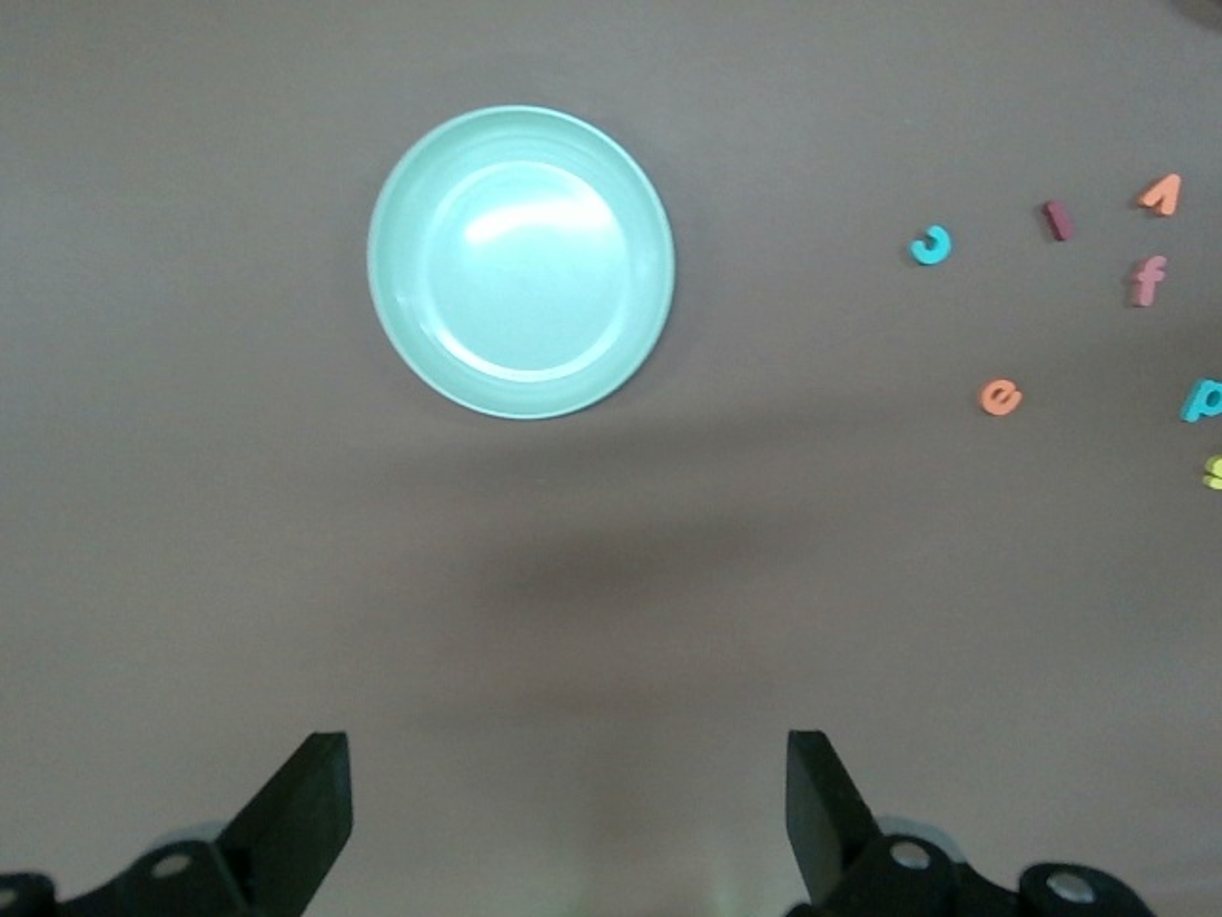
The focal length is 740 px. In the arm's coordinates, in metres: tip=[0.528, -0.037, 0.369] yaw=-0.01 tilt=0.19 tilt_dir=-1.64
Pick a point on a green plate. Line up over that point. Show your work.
Green plate: pixel (520, 262)
Going straight down, the gripper lands at: (607, 406)
Offset right in the picture ≈ -0.056 m
Offset up in the picture ≈ 0.100 m
Picture right, in the arm's axes = (cos(yaw), sin(yaw)) = (cos(-0.01), sin(-0.01)) = (1.000, -0.010)
Picture up, in the arm's axes = (-sin(yaw), cos(yaw)) = (0.010, 1.000)
Move = offset right · picture right + offset up · picture up = -0.056 · (1.000, -0.010) + 0.100 · (0.010, 1.000) = (-0.055, 0.101) m
Goal = tip + move = (0.528, -0.037) + (-0.055, 0.101) = (0.473, 0.064) m
Distance to move = √((-0.055)² + 0.101²) = 0.115 m
Already lined up (within 0.02 m)? 0.115 ≥ 0.02, so no
